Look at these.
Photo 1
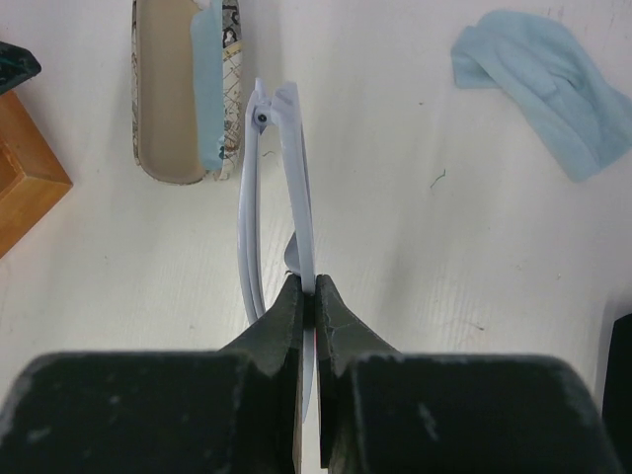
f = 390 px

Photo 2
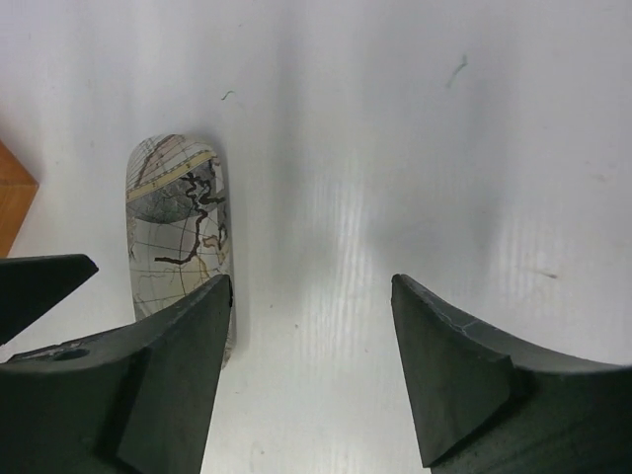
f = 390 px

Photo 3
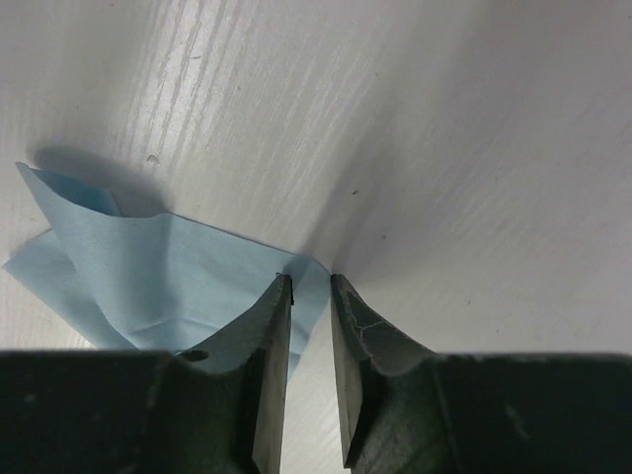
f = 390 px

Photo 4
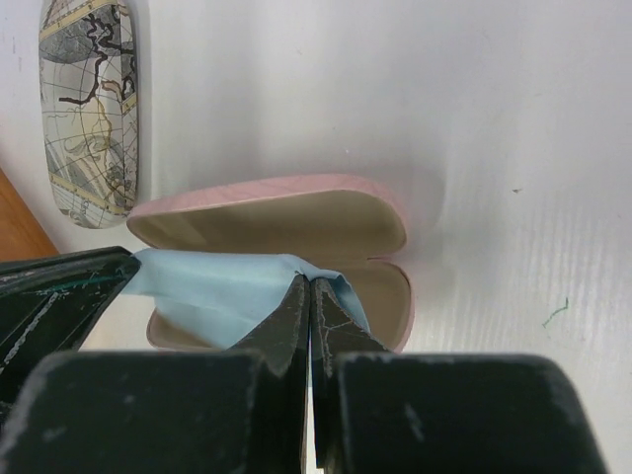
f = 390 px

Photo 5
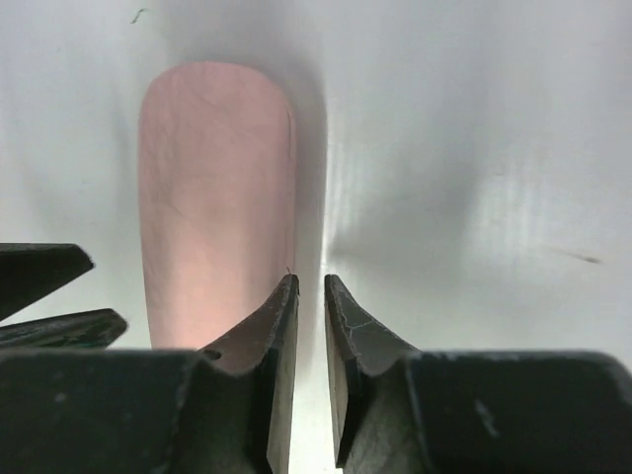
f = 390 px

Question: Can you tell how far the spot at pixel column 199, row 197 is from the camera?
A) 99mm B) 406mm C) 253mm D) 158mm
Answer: D)

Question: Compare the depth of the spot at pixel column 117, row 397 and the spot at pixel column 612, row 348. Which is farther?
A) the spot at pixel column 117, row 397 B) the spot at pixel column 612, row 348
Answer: B)

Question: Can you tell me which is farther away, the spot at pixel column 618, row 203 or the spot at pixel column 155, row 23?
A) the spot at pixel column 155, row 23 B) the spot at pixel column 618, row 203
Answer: A)

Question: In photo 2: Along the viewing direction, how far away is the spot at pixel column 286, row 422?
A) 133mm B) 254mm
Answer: B)

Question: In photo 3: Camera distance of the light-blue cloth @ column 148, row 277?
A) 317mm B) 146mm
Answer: B)

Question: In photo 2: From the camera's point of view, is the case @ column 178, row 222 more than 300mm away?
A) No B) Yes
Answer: A)

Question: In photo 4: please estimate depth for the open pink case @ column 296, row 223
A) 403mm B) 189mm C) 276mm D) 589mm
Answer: B)

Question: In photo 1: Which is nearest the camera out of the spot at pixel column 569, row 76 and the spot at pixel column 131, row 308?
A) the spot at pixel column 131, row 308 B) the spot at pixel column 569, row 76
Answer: B)

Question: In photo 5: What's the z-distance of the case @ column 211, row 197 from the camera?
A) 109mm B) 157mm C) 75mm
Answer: B)

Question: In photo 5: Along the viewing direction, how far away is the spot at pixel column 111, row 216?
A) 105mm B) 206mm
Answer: B)

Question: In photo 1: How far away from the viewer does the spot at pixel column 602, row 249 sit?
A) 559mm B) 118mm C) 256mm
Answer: C)

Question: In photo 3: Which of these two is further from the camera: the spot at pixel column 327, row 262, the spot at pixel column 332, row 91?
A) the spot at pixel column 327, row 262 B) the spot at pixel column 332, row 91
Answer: A)

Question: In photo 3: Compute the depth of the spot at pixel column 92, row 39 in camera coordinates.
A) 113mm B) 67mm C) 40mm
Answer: A)

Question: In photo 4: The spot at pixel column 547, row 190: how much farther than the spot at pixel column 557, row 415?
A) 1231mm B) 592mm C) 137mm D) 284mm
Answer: C)

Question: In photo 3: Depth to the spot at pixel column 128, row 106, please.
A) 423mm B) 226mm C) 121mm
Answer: C)

